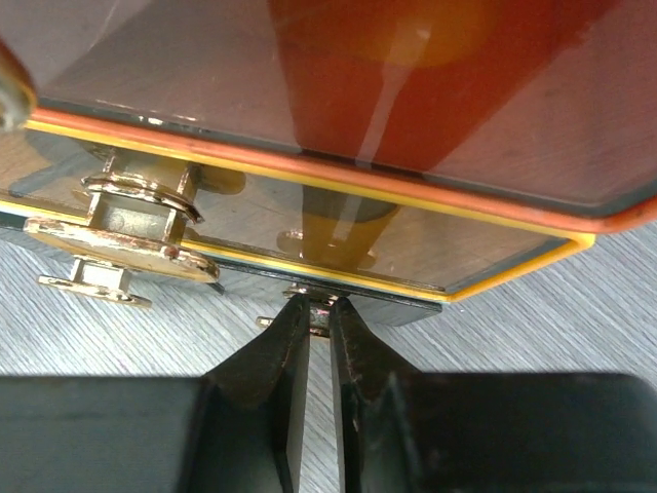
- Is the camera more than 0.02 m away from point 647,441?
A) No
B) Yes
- B) Yes
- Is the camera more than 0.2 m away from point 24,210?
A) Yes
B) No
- B) No
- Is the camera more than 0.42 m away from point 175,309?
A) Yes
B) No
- B) No
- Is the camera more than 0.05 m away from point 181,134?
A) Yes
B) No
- A) Yes
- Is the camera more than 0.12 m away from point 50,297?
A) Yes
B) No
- A) Yes
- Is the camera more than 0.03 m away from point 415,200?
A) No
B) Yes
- B) Yes
